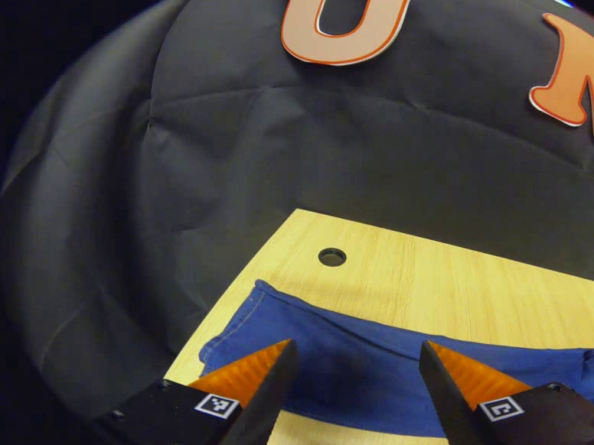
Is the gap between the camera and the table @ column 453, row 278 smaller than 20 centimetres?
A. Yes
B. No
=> B.
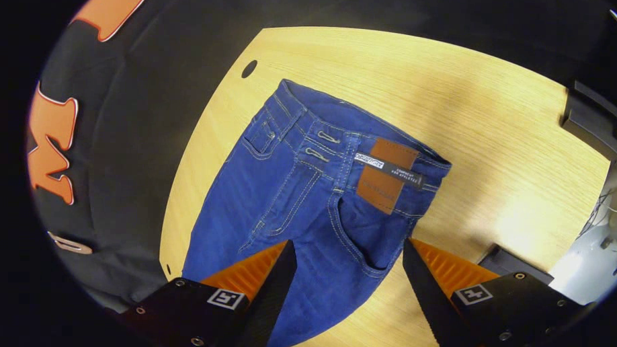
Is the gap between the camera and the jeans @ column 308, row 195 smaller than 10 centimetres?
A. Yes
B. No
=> B.
